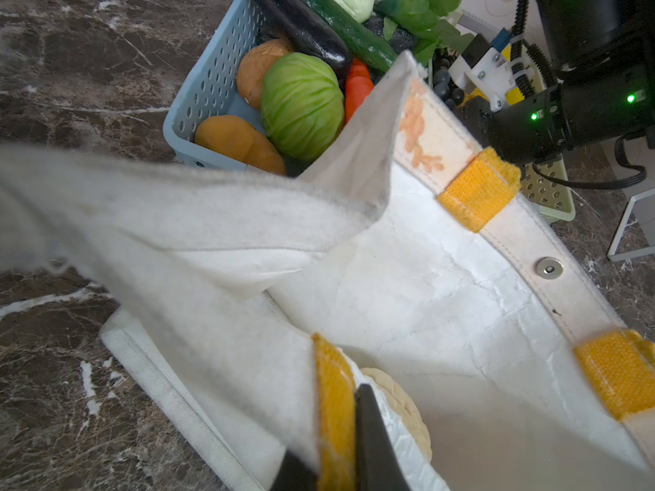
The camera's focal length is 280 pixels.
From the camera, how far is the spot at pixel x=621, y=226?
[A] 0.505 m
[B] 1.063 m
[A]

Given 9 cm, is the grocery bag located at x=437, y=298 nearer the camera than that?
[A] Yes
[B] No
[B]

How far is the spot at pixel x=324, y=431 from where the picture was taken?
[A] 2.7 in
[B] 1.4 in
[A]

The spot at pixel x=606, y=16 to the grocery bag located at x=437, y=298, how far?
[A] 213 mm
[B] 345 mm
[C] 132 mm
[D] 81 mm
[A]

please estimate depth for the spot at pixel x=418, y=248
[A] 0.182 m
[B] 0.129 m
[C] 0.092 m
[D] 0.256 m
[A]

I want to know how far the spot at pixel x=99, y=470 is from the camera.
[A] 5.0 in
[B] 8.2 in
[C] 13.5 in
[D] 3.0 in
[B]

